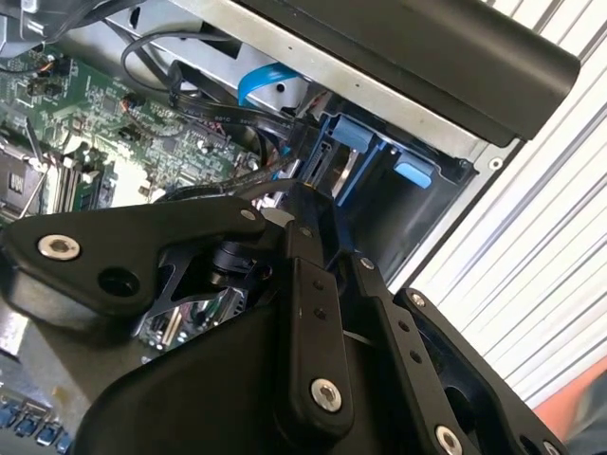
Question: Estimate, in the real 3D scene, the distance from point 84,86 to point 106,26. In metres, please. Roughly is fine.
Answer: Just about 0.05 m.

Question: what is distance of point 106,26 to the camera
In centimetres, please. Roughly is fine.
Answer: It's about 30 cm away.

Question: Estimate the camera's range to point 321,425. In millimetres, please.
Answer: Maybe 63 mm.

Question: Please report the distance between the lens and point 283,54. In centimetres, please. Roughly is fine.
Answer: Depth: 14 cm.

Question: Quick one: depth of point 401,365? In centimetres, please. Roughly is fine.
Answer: Roughly 8 cm from the viewpoint.

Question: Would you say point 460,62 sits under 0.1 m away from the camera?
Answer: no

